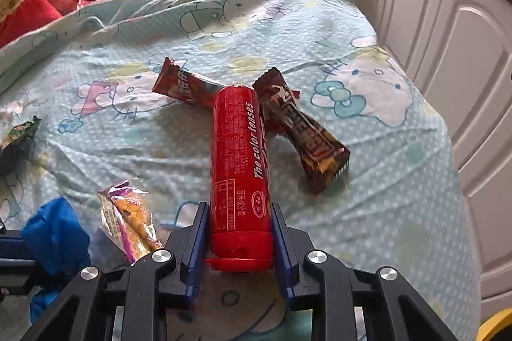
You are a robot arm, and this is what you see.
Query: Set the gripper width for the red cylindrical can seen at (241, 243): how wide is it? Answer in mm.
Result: I'd say 26 mm.
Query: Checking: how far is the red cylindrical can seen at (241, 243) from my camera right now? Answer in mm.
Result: 90 mm or so.
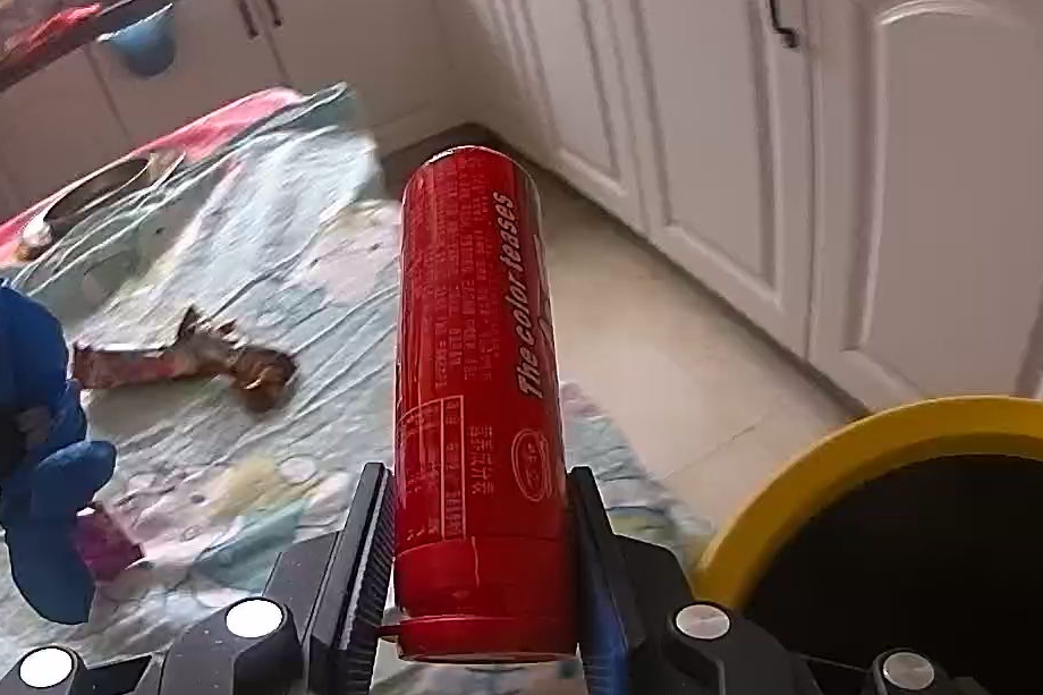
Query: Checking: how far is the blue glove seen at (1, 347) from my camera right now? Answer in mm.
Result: 139 mm or so.
